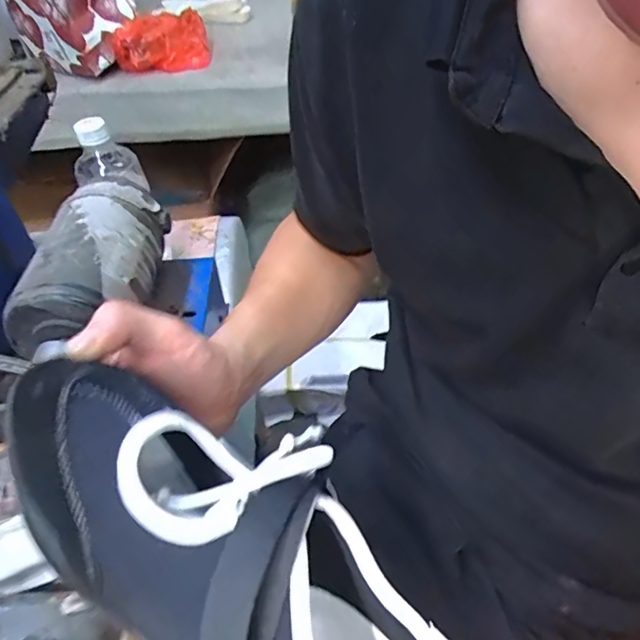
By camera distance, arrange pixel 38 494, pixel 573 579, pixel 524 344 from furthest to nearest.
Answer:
pixel 573 579, pixel 524 344, pixel 38 494

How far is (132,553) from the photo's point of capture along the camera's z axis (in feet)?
0.672

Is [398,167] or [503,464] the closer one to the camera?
[398,167]

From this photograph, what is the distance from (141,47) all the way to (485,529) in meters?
1.024

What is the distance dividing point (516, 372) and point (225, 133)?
100.7 centimetres

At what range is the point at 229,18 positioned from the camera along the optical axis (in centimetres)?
119.5

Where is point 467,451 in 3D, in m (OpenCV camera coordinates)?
(0.109, 0.097, 0.377)

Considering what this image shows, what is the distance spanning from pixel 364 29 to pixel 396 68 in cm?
2.7

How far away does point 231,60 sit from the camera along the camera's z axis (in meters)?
1.144

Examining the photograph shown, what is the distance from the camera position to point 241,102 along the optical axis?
114.1 centimetres

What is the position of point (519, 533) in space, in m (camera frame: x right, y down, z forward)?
(0.141, 0.151, 0.360)

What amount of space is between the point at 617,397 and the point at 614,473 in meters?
0.068

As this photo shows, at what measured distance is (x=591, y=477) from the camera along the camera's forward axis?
0.323 meters

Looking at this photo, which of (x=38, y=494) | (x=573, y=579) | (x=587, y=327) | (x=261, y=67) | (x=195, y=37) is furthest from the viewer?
(x=261, y=67)

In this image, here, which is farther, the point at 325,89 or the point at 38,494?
the point at 325,89

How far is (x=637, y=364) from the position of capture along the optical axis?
0.250 m

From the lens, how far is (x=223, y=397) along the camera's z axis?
31.3cm

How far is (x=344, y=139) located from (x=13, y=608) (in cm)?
35.2

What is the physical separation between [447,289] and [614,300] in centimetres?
8.2

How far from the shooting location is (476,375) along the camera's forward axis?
1.056ft

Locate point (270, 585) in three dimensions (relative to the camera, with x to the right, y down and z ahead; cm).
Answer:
(-1.8, 9.5, 18.1)

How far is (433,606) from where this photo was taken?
368mm

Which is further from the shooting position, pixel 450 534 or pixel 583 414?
pixel 450 534
